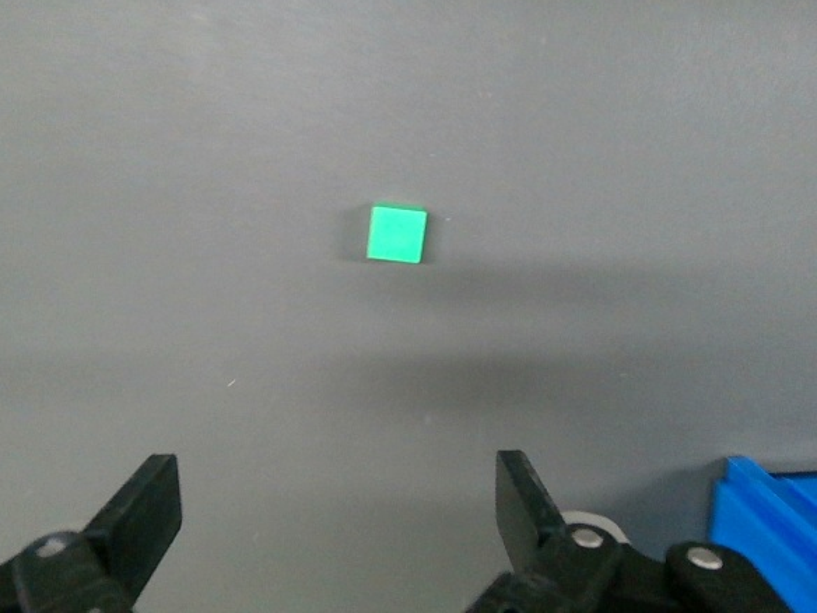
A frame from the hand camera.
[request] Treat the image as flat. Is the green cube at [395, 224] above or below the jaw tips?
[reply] above
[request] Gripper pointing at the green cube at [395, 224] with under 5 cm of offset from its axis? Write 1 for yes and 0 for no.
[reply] 0
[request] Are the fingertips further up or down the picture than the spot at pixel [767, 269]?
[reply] down
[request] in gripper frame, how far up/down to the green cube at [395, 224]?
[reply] 8.4 cm up
